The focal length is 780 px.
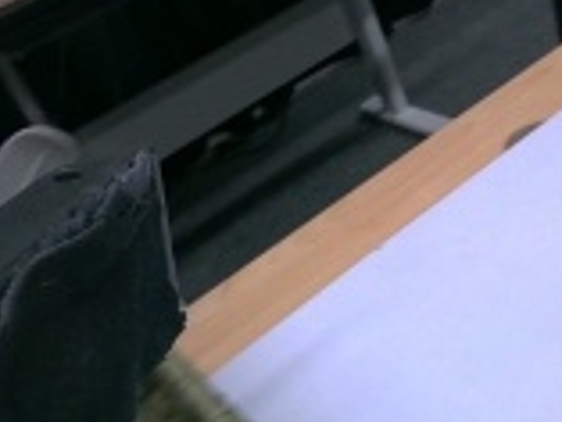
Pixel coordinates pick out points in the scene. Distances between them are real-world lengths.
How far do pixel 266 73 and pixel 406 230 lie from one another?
1.417 metres

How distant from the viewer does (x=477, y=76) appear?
199.7cm

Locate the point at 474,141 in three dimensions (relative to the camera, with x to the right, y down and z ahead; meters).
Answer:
(0.140, -0.051, 0.550)

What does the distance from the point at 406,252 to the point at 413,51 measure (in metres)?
1.933

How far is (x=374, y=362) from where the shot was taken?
0.388 m

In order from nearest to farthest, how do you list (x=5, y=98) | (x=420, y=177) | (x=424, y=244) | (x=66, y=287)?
1. (x=66, y=287)
2. (x=424, y=244)
3. (x=420, y=177)
4. (x=5, y=98)

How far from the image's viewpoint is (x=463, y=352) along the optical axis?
36.7 cm

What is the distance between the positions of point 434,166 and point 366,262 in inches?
4.82

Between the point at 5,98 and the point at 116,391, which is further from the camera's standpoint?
the point at 5,98

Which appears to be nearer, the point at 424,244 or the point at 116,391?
the point at 116,391

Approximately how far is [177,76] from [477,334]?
1.496m

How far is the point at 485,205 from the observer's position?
0.456 m

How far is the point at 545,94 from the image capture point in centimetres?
56.2

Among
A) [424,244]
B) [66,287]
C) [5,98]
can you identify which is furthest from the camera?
[5,98]

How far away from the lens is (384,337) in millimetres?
400

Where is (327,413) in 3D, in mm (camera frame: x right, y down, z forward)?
(23, 96, 373)

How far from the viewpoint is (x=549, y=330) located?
0.352 meters

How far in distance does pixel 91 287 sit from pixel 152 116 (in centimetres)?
171.5

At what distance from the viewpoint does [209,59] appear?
1.807 metres

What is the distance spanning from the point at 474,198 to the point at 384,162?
137.5 cm

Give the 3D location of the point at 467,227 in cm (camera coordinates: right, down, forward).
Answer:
(10.9, 0.9, 44.5)

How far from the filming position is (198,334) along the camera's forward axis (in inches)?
19.53
